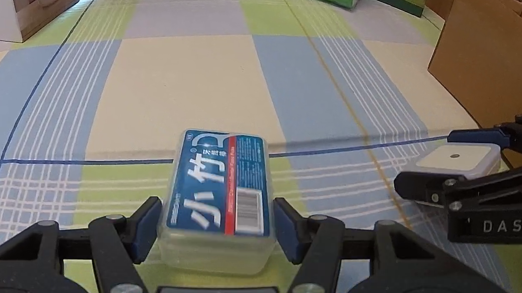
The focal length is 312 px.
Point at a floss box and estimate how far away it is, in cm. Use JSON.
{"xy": [220, 184], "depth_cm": 14.4}
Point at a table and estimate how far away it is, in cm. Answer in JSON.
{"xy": [183, 80], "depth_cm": 27.2}
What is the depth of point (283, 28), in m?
0.358
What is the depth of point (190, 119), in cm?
23.7
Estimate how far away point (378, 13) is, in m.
0.437
